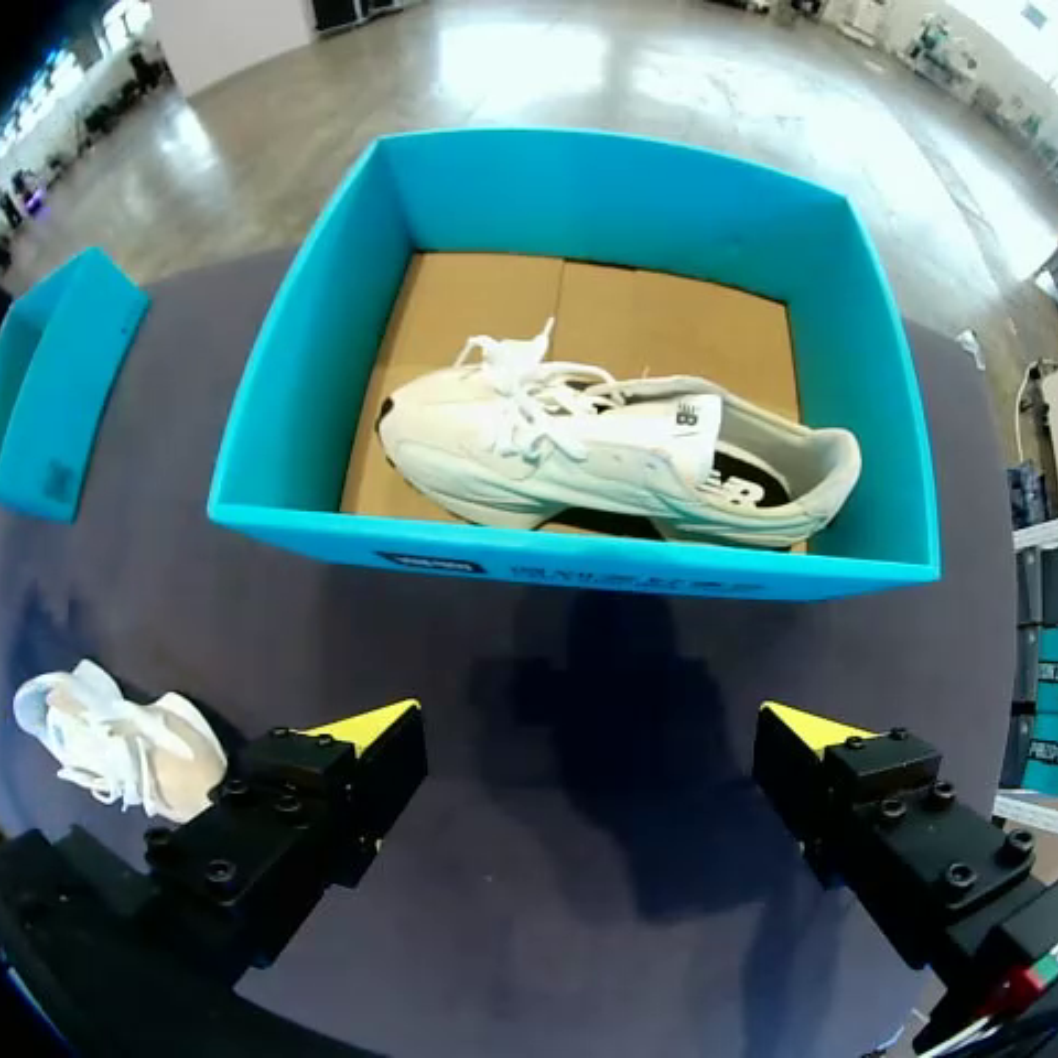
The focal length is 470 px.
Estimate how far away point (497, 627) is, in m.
0.31
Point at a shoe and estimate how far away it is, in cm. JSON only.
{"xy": [510, 439], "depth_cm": 23.6}
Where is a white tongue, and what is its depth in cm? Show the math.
Pixel: (682, 424)
Edges: (605, 439), (715, 439)
Size in the image = 715 - 605 = 110 px
Real size ≈ 5.3 cm
Distance = focal length * real size / size in the image = 470 * 5.3 / 110 = 22.6 cm
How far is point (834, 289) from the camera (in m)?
0.29
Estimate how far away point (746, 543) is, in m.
0.26
